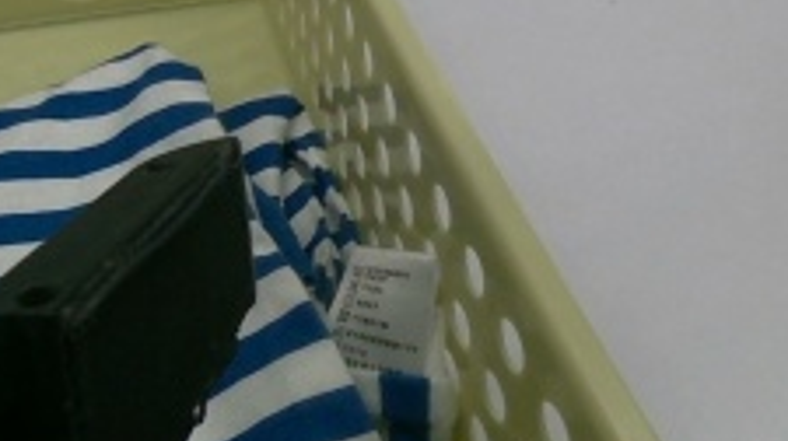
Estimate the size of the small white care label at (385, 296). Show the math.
True size ≈ 2.3 cm
Edge pixels: (376, 370), (391, 252)
Size in pixels = √((391 - 376)² + (370 - 252)²) = 119 px
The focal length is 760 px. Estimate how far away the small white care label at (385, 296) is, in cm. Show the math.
Depth = focal length × true size / size in pixels = 760 × 2.3 / 119 = 14.7 cm
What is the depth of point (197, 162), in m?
0.09
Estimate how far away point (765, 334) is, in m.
0.21
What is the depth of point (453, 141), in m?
0.13
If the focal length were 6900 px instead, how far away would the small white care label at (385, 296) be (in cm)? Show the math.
Depth = focal length × true size / size in pixels = 6900 × 2.3 / 119 = 133.4 cm
